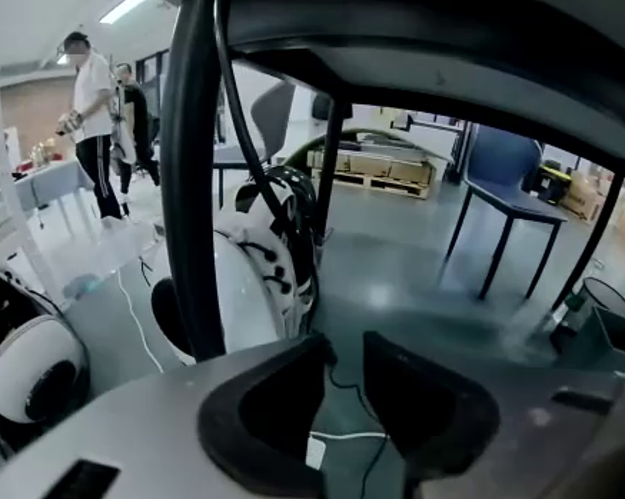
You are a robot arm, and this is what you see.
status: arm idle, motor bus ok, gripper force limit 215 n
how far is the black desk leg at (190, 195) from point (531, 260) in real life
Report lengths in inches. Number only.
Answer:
66.5
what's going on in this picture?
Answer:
a gripper with dark jaws is under a black-framed piece of furniture in a workshop-like room, with white and black equipment, chairs, a wooden pallet and people in the background.
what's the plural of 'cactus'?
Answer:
cacti or cactuses
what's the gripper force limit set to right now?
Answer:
the gripper force limit is 215 n.
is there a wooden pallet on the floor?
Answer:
yes, there is
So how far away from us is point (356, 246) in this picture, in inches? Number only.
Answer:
44.4
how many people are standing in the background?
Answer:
two people
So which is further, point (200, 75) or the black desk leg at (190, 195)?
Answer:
black desk leg at (190, 195)
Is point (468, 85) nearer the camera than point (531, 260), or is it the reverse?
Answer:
point (468, 85)
